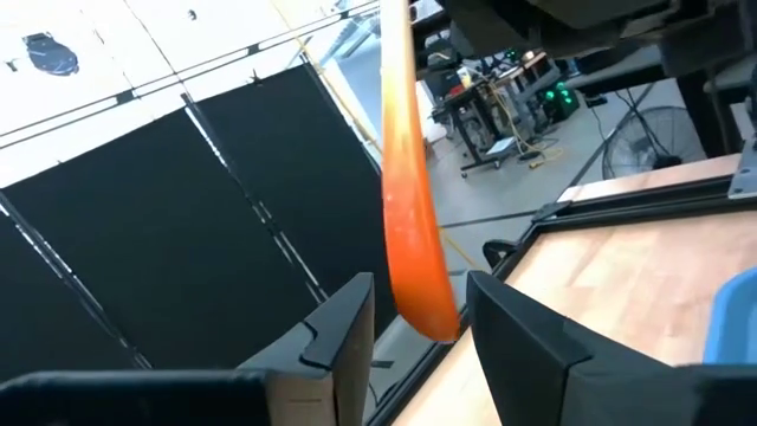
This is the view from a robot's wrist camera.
Hand frame: the orange handle at (x=413, y=237)'s up/down offset from the tool axis?
Answer:
Up: 0.8 inches.
Sideways distance, fingertips to the orange handle at (x=413, y=237)?
Answer:
Left: 0.1 inches.
